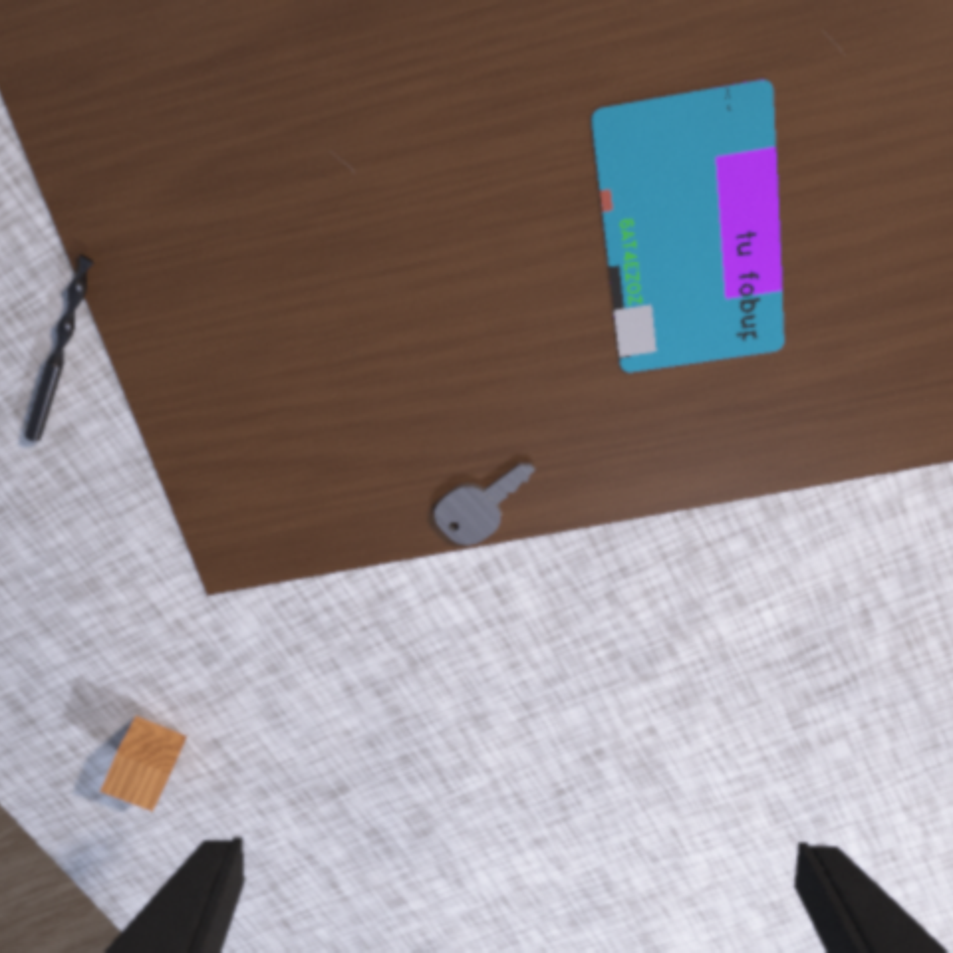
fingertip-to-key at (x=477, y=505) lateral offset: 4 millimeters left.
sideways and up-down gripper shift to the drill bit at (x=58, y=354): 148 millimeters left / 53 millimeters up.
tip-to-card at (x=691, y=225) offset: 63 millimeters right / 96 millimeters up / 194 millimeters forward.
